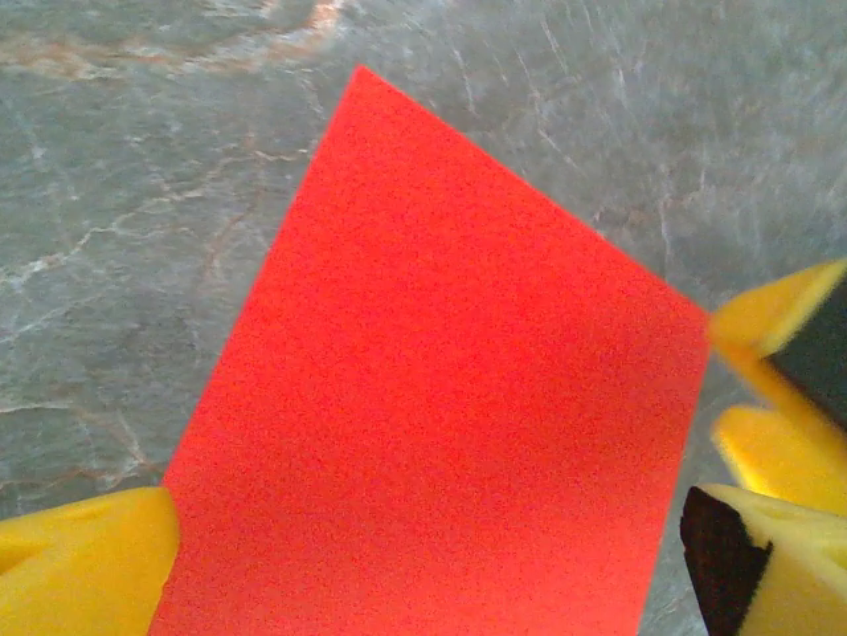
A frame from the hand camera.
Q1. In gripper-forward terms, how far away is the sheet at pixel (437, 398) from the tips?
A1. It's 7.4 centimeters.

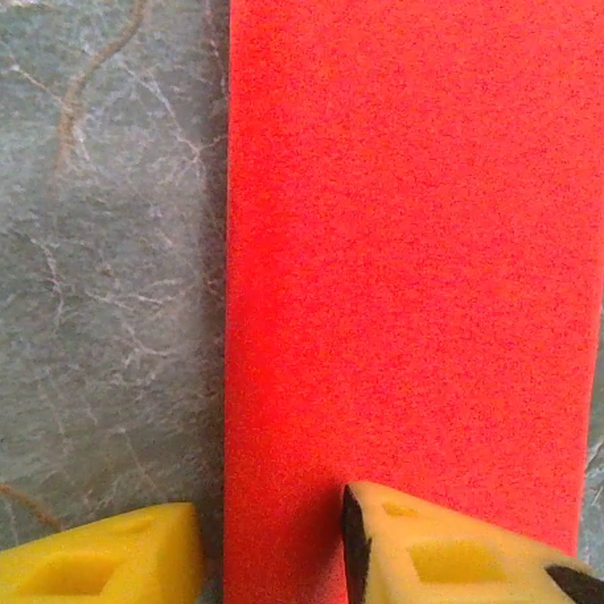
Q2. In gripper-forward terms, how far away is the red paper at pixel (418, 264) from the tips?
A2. It's 2.6 centimeters.

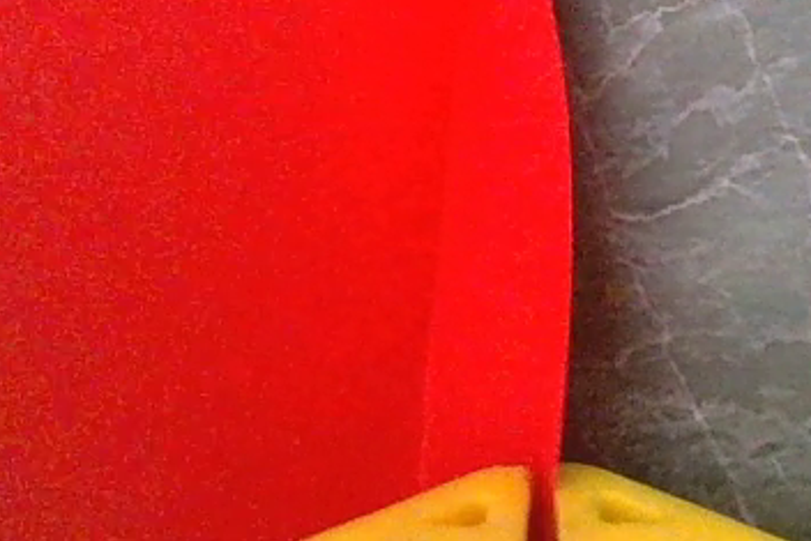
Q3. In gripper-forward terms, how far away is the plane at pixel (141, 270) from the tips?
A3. It's 2.4 centimeters.

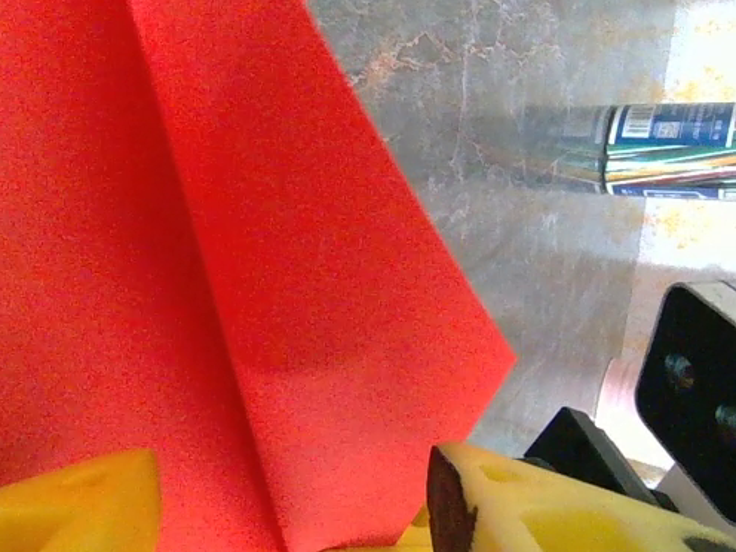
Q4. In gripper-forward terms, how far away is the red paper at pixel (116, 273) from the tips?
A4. It's 2.3 centimeters.

